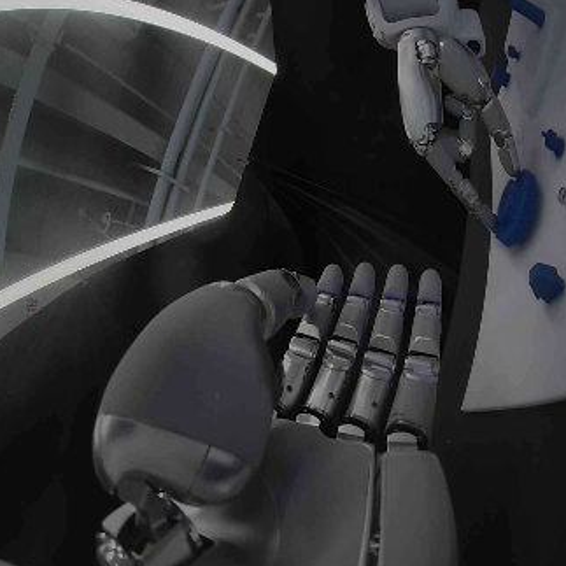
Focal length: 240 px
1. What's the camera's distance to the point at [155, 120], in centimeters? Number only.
200.1
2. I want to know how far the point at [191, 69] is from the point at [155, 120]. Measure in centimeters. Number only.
65.6
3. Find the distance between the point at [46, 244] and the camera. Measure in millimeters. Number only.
1482
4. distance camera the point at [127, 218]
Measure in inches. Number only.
82.1
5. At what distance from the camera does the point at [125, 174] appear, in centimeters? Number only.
192.2
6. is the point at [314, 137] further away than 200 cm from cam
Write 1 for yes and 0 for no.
0
